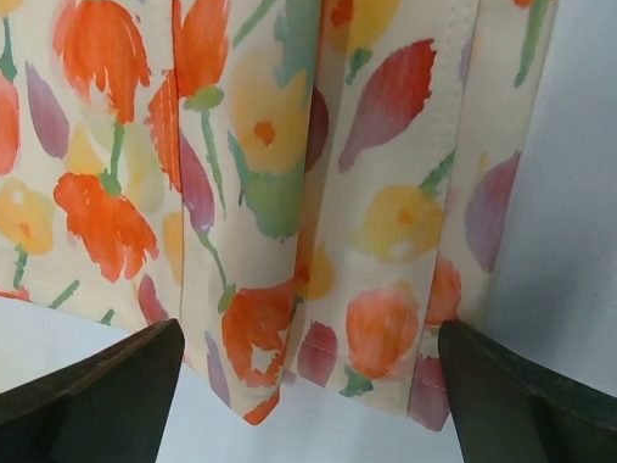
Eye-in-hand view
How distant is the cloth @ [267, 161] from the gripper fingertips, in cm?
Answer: Approx. 5.4cm.
